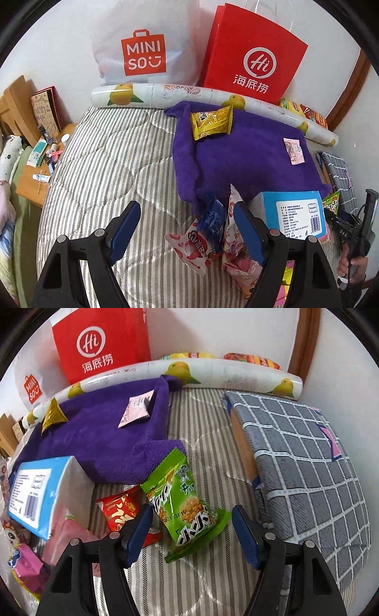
Is the purple towel at 239,151 farther from the camera than the blue-white box at 296,216, or is it the other way around?
The purple towel.
From this vantage point, how far off is point 254,246?
7.0 centimetres.
I want the depth gap: how far behind the red-white packet at 194,246 is the lemon-print roll at 166,93?
11.3 centimetres.
I'd like the distance from the camera to the pink packet at 233,256.
14.6 centimetres.
